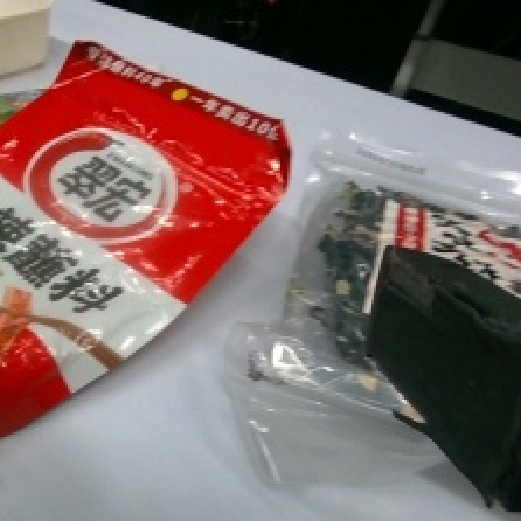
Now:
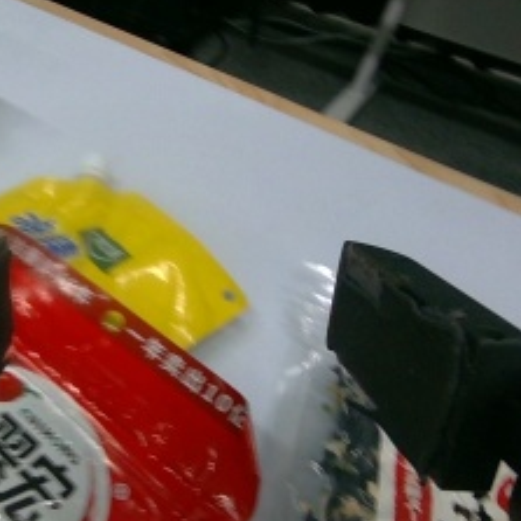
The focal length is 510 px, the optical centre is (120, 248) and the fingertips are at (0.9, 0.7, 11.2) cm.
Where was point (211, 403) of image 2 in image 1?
[253, 130]
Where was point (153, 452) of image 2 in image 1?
[210, 166]
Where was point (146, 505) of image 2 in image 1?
[206, 193]
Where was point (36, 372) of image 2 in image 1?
[117, 129]
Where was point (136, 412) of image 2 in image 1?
[196, 145]
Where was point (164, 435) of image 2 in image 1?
[218, 157]
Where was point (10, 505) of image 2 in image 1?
[98, 208]
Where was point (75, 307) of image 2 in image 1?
[149, 89]
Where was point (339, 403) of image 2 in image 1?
[352, 194]
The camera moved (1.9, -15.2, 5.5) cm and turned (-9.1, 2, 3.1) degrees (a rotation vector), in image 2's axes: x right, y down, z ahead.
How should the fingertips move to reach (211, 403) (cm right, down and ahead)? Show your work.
In image 1: (253, 130)
Lens distortion: small
Corrected for the turn = (253, 130) rotated by (9.1, -2, -3.1) degrees = (231, 35)
Parallax in y = 35 − 403 = -368 px
Pixels from centre = 35 − 248 = -213 px
Depth = (focal length × move down − pixels from centre × move ahead) ÷ parallax = (510 × (-15.2) − (-213) × 5.5) ÷ (-368) = (-7752 − (-1171.5)) ÷ (-368) = -6580.5 ÷ (-368) = 17.9 cm
Right of the camera = (x − centre x) × depth ÷ focal length = (211 − 120) × 17.9 ÷ 510 = 3.2 cm
Down from the camera = (y − centre y) × depth ÷ focal length = (403 − 248) × 17.9 ÷ 510 = 5.4 cm
From the fingertips = (right, down, depth) − fingertips = (3.2, 5.4, 17.9) − (0.9, 0.7, 11.2) = (2.3, 4.7, 6.7) cm
Between the fingers? no
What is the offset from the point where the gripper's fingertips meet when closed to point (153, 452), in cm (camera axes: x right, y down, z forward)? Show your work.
In image 1: (210, 166)
Lens distortion: small
Corrected for the turn = (210, 166) rotated by (9.1, -2, -3.1) degrees = (188, 76)
Parallax in y = 76 − 452 = -376 px
Pixels from centre = 76 − 248 = -172 px
Depth = (focal length × move down − pixels from centre × move ahead) ÷ parallax = (510 × (-15.2) − (-172) × 5.5) ÷ (-376) = (-7752 − (-946)) ÷ (-376) = -6806 ÷ (-376) = 18.1 cm
Right of the camera = (x − centre x) × depth ÷ focal length = (153 − 120) × 18.1 ÷ 510 = 1.2 cm
Down from the camera = (y − centre y) × depth ÷ focal length = (452 − 248) × 18.1 ÷ 510 = 7.2 cm
From the fingertips = (right, down, depth) − fingertips = (1.2, 7.2, 18.1) − (0.9, 0.7, 11.2) = (0.3, 6.5, 6.9) cm
Between the fingers? no
